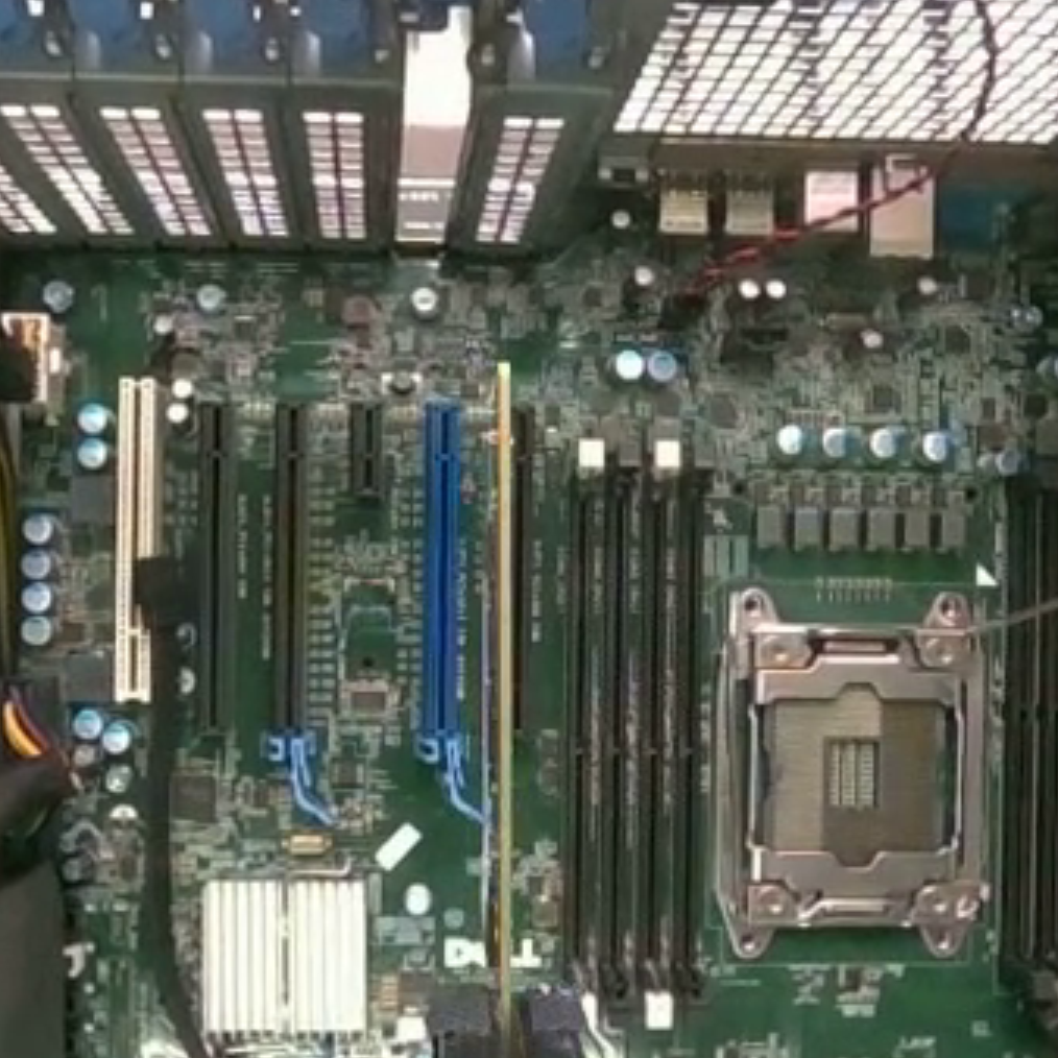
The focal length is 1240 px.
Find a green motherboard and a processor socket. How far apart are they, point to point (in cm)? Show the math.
Green motherboard: at (799, 439), depth ≈ 33.8 cm
Processor socket: at (849, 746), depth ≈ 34.4 cm
Offset across the image ≈ 8.6 cm
Depth offset = 34.4 − 33.8 = 0.6 cm
Straight-line distance = √(offset across the image² + depth offset²) = √(8.6² + 0.6²) = 8.6 cm
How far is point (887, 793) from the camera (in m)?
0.344
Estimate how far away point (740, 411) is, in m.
0.345
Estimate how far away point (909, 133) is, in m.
0.304
